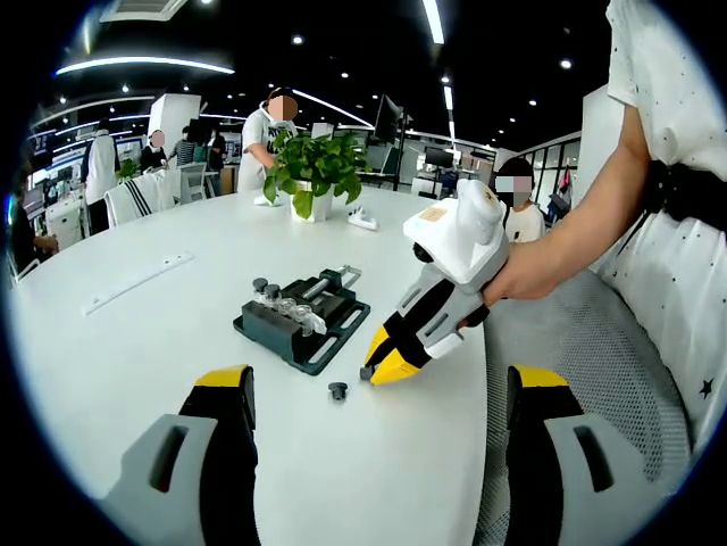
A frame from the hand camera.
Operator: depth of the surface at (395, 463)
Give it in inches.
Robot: 5.9in.
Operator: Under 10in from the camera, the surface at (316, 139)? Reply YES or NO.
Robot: NO.
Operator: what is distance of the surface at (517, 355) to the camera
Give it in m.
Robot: 0.264m.
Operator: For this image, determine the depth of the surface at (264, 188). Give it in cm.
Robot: 64.7cm.
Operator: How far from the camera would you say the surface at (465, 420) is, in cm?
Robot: 19.4cm.
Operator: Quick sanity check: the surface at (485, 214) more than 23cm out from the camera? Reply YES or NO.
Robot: NO.
